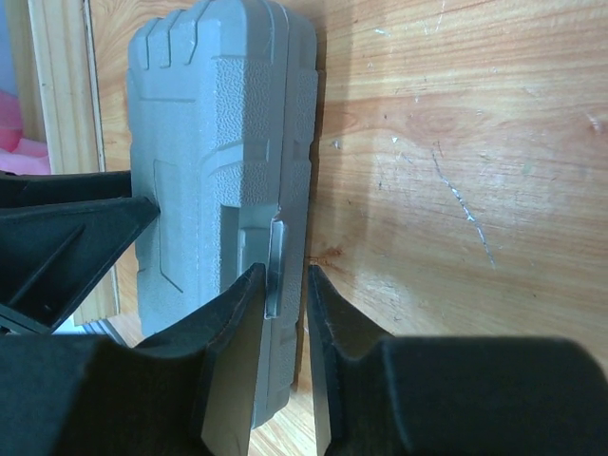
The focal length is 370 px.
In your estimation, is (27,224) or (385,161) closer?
(385,161)

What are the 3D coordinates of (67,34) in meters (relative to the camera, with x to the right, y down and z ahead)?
(-0.248, -0.203, 0.388)

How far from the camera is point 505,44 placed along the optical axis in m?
0.11

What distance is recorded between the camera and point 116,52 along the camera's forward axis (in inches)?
13.96

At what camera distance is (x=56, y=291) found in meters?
0.19

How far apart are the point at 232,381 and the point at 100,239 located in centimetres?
14.0

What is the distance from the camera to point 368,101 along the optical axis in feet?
0.48

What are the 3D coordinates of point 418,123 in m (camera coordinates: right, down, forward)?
(0.041, -0.036, 0.130)

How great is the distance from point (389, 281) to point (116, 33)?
1.173 feet

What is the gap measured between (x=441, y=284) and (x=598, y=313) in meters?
0.04

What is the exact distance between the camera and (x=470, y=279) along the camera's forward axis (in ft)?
0.41

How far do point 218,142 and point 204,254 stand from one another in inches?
1.95

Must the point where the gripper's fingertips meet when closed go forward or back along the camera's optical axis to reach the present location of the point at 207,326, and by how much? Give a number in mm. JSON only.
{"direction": "back", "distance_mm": 65}

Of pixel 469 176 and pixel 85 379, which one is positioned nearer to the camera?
pixel 85 379

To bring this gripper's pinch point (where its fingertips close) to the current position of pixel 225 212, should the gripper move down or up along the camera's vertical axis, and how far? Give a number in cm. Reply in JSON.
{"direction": "up", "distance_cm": 2.5}

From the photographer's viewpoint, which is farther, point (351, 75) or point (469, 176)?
point (351, 75)

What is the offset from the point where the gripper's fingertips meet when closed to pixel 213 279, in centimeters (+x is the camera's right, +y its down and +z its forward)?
(-3.2, 0.4, 1.2)

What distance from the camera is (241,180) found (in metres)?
0.14

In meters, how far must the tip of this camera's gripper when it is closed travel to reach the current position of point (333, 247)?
0.03

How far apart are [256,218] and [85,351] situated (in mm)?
119

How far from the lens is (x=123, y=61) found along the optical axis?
342 millimetres

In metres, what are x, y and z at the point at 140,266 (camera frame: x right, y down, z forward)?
(-0.100, 0.025, 0.229)

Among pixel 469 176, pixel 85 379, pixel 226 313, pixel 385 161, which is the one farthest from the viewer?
pixel 385 161

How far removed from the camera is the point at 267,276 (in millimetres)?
156

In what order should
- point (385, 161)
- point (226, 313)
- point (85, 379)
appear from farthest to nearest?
1. point (385, 161)
2. point (226, 313)
3. point (85, 379)

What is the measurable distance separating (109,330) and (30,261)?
0.40 m

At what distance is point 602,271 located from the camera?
96 mm
